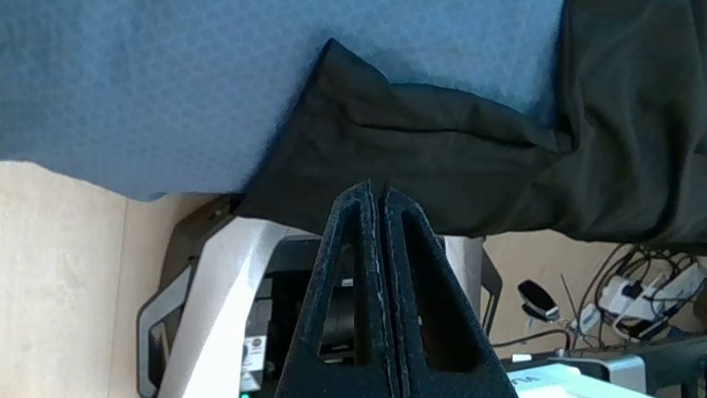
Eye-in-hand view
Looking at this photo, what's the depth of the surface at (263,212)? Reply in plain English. About 38.7 cm from the camera.
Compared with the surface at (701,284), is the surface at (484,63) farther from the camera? no
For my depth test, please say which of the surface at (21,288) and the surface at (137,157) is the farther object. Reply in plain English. The surface at (21,288) is further.
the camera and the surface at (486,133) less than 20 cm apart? no
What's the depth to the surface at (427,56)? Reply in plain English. Estimated at 31.4 cm.
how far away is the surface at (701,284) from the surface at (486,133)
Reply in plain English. The distance is about 141.0 cm.
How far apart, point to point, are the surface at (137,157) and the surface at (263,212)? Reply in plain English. About 10.3 cm, straight-line.
